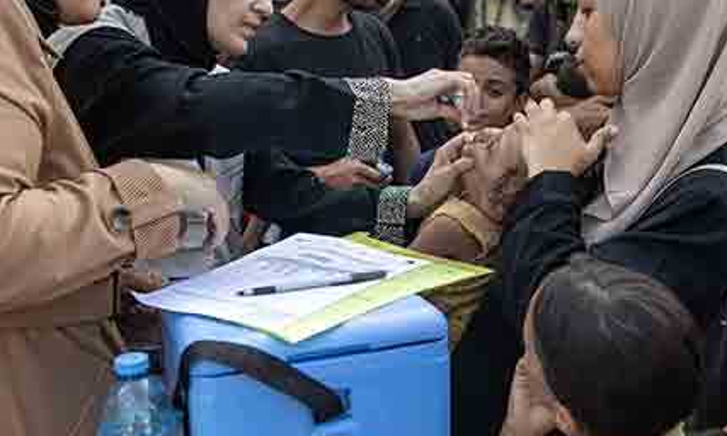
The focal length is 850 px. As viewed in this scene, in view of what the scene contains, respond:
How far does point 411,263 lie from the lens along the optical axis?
116cm

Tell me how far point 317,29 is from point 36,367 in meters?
1.82

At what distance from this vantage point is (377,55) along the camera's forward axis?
2.83 m

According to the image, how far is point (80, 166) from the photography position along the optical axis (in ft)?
3.77

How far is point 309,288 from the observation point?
1065 mm

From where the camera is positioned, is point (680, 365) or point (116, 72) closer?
point (680, 365)

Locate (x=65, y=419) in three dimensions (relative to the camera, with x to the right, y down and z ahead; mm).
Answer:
(-387, 264, 1158)

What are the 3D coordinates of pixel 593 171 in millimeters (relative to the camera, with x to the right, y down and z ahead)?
(409, -83, 1478)

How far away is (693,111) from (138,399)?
2.97 ft

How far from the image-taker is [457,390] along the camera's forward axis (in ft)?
4.65

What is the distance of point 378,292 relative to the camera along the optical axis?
40.4 inches

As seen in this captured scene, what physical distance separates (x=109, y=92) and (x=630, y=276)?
0.82 metres

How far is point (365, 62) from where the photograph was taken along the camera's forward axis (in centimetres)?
273

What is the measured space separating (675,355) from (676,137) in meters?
0.43

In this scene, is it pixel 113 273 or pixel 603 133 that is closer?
pixel 113 273

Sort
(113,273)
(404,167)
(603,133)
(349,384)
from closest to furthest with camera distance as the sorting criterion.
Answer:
(349,384), (113,273), (603,133), (404,167)

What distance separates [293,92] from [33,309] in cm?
49

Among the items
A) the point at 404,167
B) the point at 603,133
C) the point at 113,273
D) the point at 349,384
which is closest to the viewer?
the point at 349,384

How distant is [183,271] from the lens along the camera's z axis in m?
1.35

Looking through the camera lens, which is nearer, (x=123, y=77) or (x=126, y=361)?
(x=126, y=361)

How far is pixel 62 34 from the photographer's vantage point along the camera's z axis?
4.59ft

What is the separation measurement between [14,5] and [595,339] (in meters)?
0.80

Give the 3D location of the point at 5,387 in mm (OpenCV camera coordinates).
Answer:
(-444, 212, 1113)
